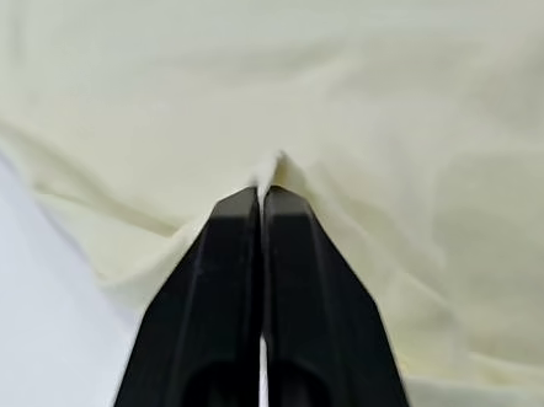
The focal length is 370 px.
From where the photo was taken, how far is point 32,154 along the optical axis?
0.17 meters

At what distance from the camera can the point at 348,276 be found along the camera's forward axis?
6.6cm

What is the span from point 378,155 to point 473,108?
3.9cm

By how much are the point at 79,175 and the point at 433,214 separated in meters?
0.14

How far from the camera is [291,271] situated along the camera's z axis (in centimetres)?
6.5

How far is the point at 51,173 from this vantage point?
16.1 cm

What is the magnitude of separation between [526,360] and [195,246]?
0.320ft

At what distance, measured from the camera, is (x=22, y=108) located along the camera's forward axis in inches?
6.99

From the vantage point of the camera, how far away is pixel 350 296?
0.206 ft

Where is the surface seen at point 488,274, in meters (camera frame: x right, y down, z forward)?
(0.066, 0.022, 0.112)

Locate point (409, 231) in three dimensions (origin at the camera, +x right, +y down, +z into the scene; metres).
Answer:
(0.044, 0.009, 0.117)

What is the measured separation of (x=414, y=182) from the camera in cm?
12.2

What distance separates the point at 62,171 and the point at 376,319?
14.7cm

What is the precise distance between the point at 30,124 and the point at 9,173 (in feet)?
0.08

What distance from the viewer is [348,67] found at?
14.6 cm

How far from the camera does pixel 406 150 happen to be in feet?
0.42

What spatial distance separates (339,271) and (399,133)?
0.266ft

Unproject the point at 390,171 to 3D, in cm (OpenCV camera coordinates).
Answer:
(4.0, -1.1, 12.4)
